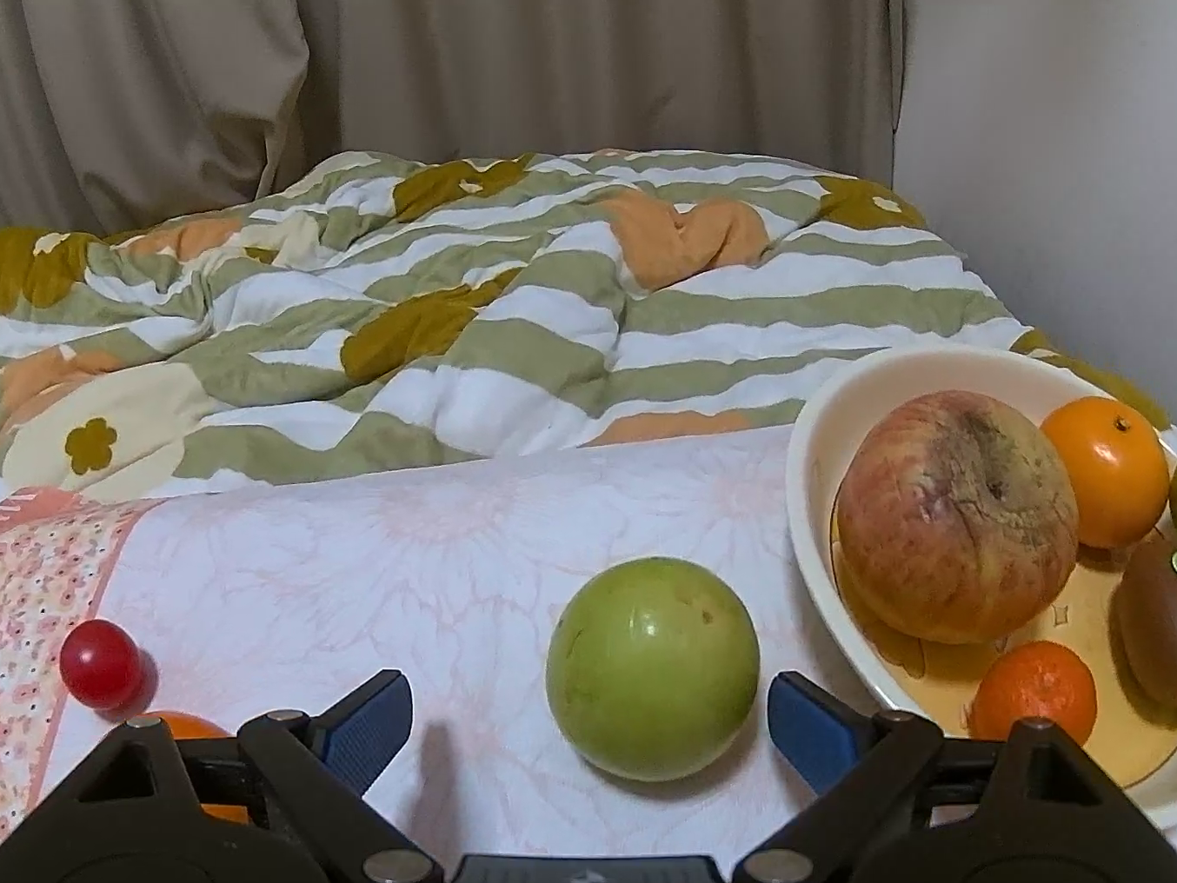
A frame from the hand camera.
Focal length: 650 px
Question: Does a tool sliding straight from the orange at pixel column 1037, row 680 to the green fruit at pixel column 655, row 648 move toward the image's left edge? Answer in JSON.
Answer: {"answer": "yes"}

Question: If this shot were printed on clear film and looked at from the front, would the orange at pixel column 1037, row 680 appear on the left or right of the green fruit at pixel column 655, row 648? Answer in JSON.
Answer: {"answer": "right"}

